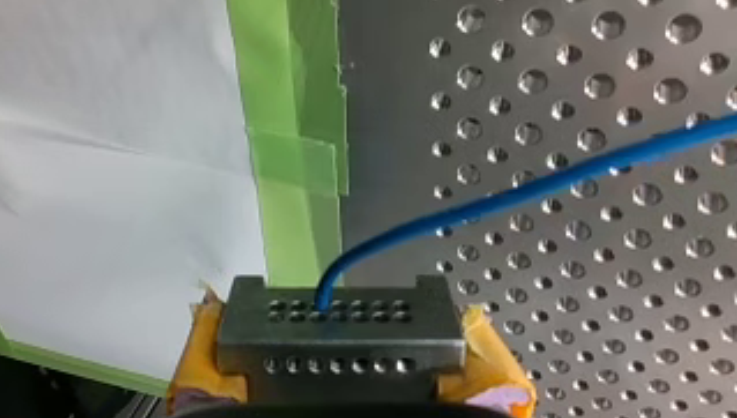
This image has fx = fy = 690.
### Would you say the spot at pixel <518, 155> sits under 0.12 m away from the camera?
no

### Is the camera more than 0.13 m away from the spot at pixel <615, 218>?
yes

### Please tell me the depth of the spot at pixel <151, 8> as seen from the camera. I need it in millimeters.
267

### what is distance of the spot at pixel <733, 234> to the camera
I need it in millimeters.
248

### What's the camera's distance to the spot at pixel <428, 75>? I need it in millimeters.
242

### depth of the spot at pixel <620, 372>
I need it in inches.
12.1

